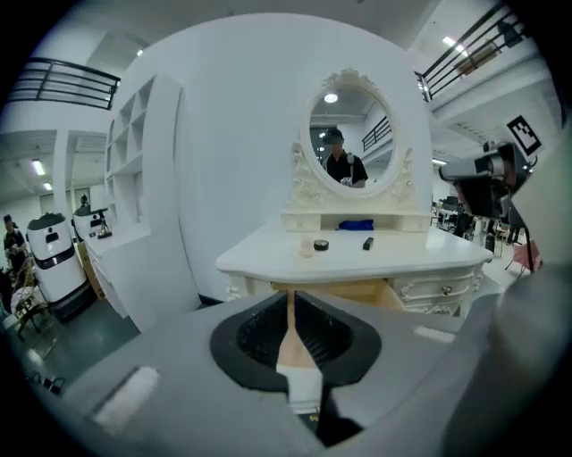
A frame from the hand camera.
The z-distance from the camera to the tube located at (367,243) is 376 millimeters.
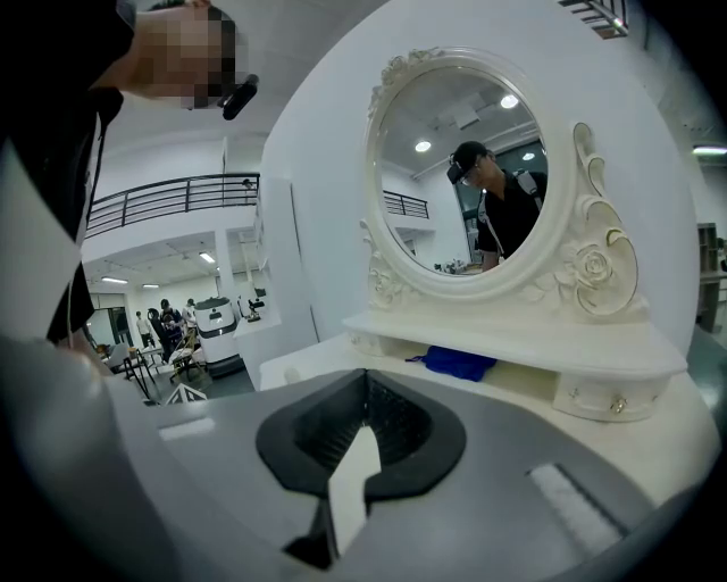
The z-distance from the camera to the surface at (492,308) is 292 millimeters.
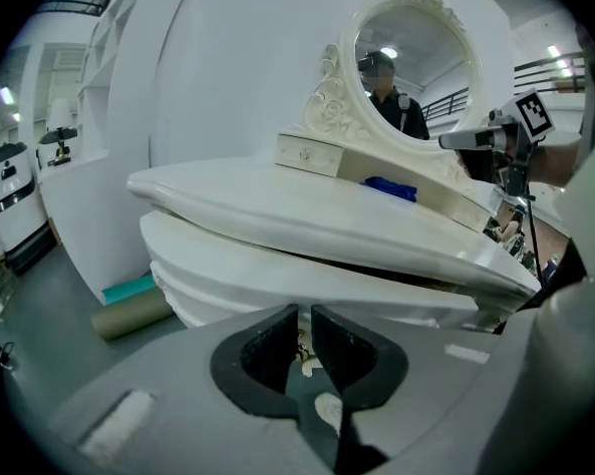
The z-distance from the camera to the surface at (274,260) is 123 millimeters.
